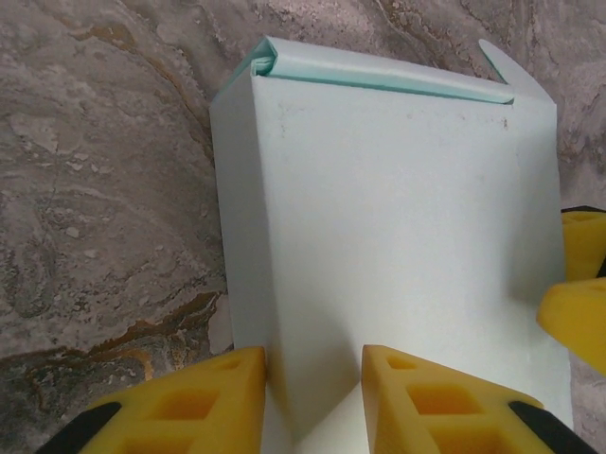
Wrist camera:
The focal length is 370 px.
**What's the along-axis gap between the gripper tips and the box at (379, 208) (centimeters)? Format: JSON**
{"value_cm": 2.5}

